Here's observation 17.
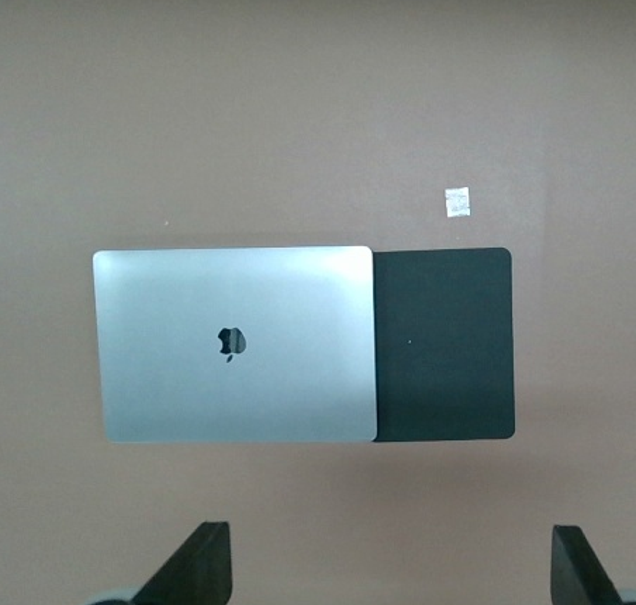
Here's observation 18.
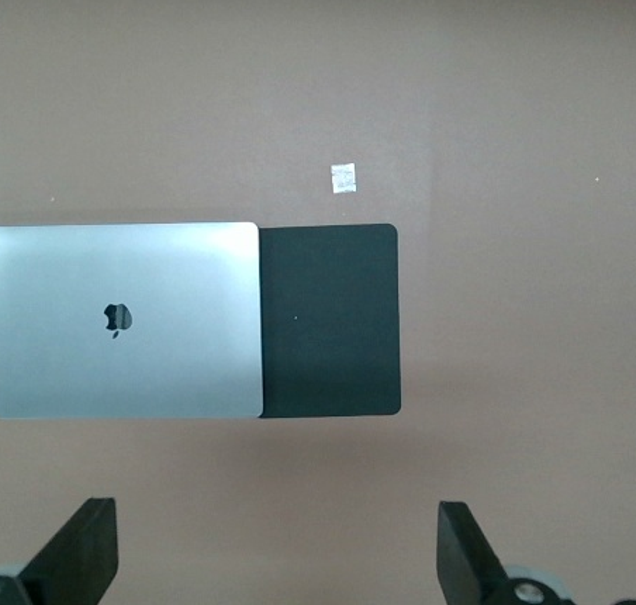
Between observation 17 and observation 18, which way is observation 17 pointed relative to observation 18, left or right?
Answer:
Left
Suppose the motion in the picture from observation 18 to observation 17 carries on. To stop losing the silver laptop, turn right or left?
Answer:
Right
